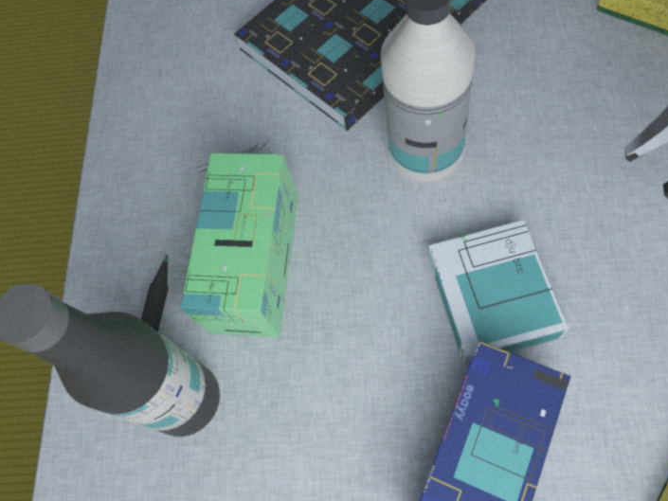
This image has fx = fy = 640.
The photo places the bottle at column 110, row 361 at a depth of 14 inches.
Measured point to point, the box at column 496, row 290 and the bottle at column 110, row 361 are 11 inches apart.
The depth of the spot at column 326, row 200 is 23 inches.
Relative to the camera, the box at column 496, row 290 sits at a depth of 19 inches.
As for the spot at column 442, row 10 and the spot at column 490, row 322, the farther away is the spot at column 490, row 322.
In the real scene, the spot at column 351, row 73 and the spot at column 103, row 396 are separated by 15 inches, point to point.
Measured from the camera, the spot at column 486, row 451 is 16 inches away.
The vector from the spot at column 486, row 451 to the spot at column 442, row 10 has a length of 11 inches.
